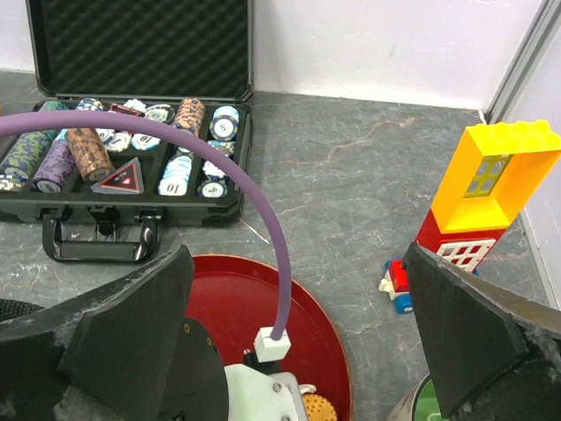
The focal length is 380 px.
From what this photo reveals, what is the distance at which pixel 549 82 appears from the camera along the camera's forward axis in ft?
1.805

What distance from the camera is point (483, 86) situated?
0.666 meters

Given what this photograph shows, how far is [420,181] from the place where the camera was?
0.564 metres

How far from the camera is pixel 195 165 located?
518 mm

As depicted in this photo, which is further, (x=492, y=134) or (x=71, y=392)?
(x=492, y=134)

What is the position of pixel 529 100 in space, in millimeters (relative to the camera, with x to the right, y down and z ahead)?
(413, -183, 601)

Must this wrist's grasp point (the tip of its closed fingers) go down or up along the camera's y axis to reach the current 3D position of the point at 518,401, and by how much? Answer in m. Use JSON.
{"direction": "down", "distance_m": 0.020}

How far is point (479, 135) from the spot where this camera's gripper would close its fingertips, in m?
0.195

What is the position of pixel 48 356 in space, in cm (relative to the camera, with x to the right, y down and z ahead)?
(-4.0, 2.5, 6.7)

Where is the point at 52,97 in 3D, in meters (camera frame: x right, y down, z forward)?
(-0.356, -0.176, 0.611)

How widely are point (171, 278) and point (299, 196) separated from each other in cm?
42.8

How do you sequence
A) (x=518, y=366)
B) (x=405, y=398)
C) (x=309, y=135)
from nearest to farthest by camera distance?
(x=518, y=366) < (x=405, y=398) < (x=309, y=135)

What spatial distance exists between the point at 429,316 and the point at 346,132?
544mm

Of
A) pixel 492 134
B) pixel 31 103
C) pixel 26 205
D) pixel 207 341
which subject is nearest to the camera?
pixel 207 341

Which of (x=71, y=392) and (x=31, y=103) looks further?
(x=31, y=103)

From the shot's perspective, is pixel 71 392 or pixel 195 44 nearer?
pixel 71 392

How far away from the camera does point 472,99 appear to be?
680 millimetres

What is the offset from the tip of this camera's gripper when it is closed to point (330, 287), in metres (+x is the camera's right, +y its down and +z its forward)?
(0.055, 0.076, 0.308)

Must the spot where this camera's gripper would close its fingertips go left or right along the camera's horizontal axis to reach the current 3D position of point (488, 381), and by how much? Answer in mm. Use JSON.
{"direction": "right", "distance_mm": 39}

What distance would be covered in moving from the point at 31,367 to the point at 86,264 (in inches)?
18.37

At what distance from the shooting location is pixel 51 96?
61.1 cm

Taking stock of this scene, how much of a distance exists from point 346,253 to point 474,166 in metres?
0.241

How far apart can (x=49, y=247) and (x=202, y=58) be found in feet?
1.137

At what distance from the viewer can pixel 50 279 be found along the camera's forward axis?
472 millimetres

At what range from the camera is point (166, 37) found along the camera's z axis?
59.0 cm

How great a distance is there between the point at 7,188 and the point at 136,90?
235 mm

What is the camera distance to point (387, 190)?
55.3 centimetres
